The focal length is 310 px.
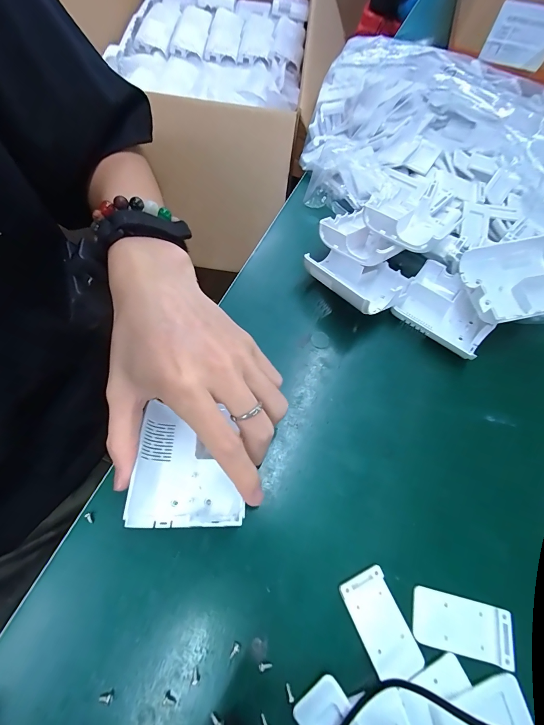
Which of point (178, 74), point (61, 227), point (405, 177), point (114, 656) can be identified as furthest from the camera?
point (178, 74)

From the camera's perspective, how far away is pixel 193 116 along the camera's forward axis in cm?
36.2

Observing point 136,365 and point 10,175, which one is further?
point 10,175

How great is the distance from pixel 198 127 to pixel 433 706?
0.531 meters

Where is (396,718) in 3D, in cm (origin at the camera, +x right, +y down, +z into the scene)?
(6.4, 18.4, 16.2)

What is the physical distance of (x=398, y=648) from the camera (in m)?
0.181

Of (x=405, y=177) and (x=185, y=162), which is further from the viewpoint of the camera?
(x=185, y=162)

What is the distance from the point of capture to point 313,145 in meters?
0.358

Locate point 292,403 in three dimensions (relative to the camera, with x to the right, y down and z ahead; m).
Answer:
(0.016, 0.032, 0.245)

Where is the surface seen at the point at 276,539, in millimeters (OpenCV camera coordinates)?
(3, 116, 206)

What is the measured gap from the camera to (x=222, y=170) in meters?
0.391

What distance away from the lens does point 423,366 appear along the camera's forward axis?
10.58 inches

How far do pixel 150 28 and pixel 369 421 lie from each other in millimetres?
879

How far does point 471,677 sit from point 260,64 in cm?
88.8

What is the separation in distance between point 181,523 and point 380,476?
139 mm

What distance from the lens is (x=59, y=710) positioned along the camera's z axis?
165mm

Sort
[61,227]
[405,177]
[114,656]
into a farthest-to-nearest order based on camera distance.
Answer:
[405,177], [61,227], [114,656]

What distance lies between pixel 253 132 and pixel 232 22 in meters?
0.549

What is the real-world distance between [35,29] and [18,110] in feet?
0.157

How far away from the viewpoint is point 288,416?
24.0 centimetres

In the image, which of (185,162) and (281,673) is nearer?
(281,673)

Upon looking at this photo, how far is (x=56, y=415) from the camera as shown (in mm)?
321

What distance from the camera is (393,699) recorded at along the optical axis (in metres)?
0.165
